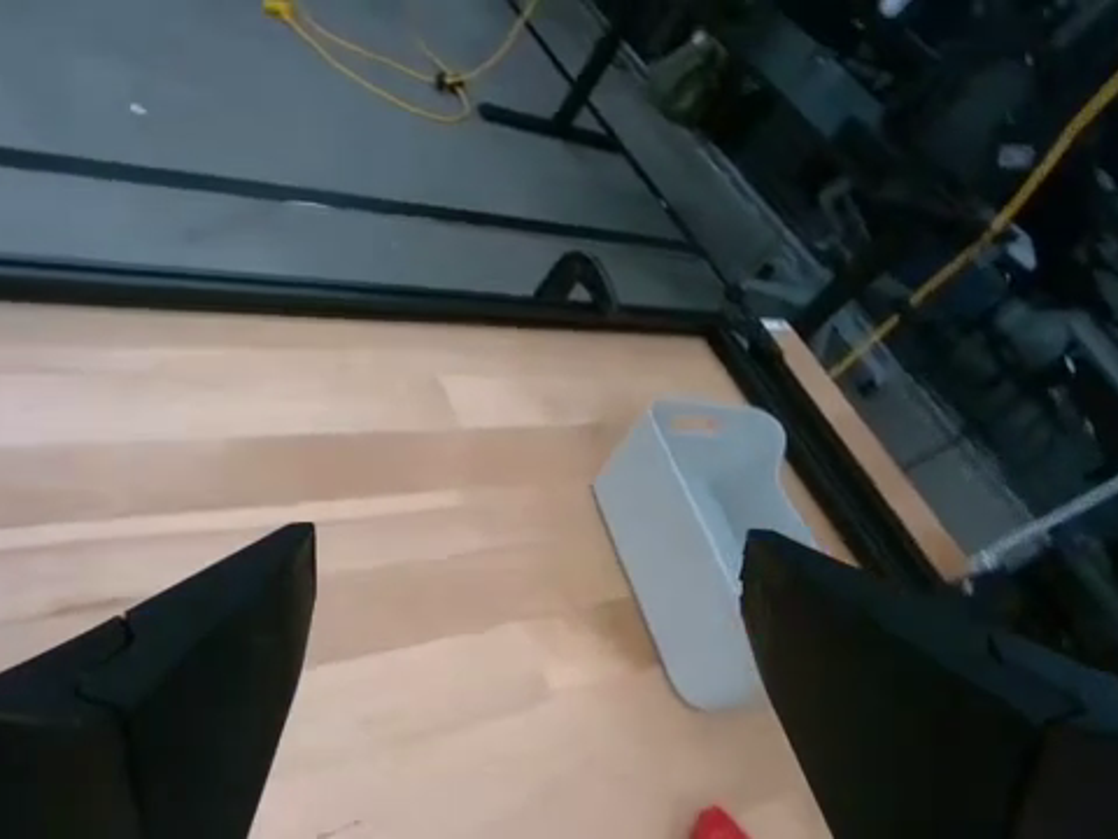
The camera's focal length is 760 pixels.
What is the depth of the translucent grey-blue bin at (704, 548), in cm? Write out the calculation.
True size ≈ 19.6 cm
Edge pixels: (671, 399), (756, 692)
Apparent size = √((756 − 671)² + (692 − 399)²) = 305 px
Distance from the camera = focal length × true size ÷ apparent size = 760 × 19.6 ÷ 305 = 48.8 cm
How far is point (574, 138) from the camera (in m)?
3.11
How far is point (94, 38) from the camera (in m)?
2.07
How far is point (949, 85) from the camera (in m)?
2.45
